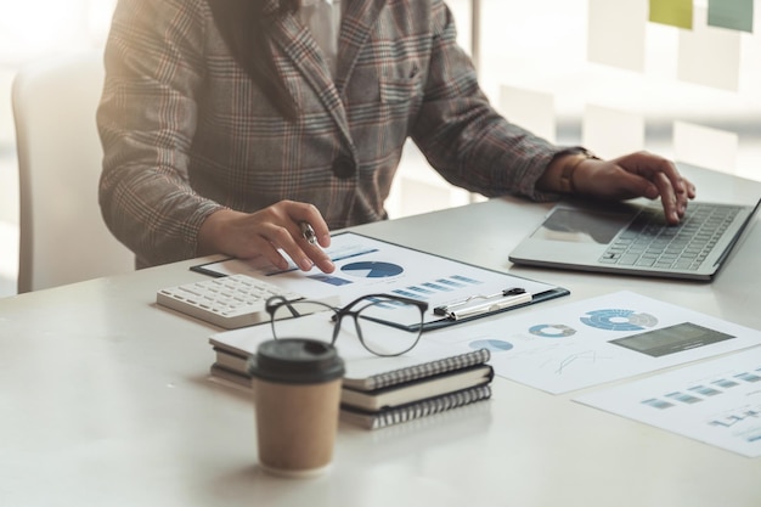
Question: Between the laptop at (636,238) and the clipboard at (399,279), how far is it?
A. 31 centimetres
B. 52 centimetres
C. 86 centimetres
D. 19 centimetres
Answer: A.

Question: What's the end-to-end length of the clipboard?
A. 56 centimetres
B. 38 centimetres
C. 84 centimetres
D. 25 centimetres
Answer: B.

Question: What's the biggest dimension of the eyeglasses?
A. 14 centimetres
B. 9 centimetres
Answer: A.

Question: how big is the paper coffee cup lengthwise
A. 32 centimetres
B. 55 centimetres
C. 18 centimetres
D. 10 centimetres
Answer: D.

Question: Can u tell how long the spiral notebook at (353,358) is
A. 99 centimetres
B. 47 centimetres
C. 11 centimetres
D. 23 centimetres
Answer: D.

